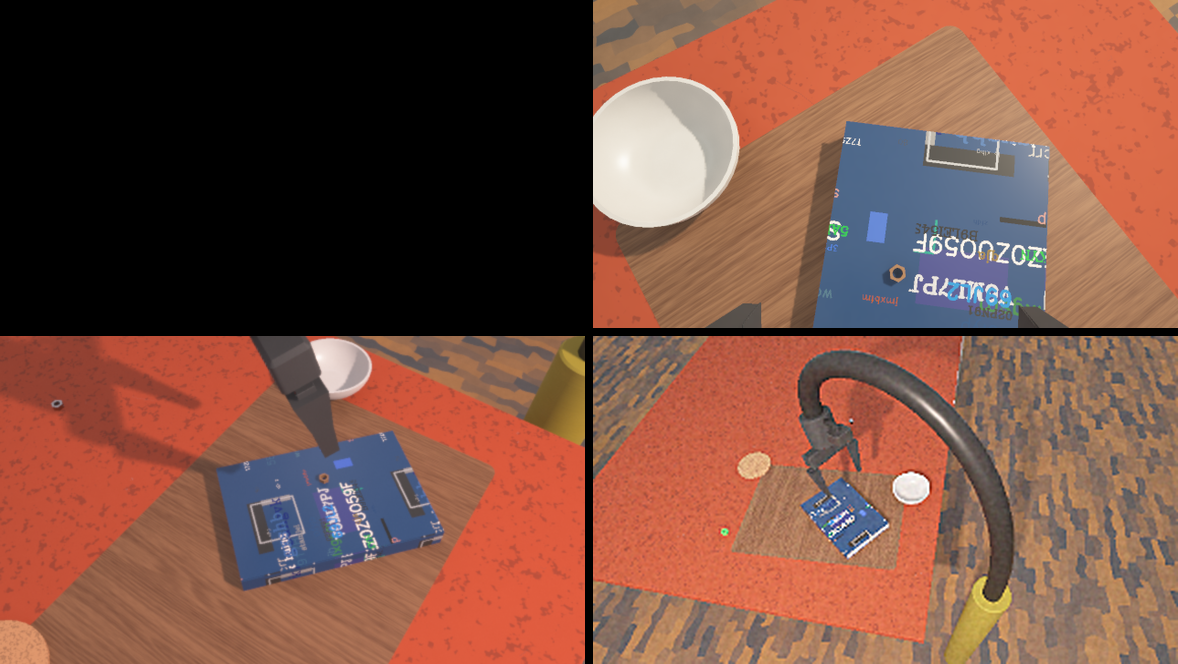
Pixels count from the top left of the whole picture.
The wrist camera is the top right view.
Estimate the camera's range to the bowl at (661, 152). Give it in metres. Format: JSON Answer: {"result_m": 0.295}
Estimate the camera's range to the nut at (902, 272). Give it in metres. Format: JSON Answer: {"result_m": 0.254}
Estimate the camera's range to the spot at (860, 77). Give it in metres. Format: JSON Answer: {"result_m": 0.316}
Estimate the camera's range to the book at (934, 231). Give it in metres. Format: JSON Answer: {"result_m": 0.266}
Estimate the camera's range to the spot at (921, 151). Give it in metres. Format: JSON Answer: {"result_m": 0.279}
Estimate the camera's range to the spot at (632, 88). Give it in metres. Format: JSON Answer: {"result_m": 0.276}
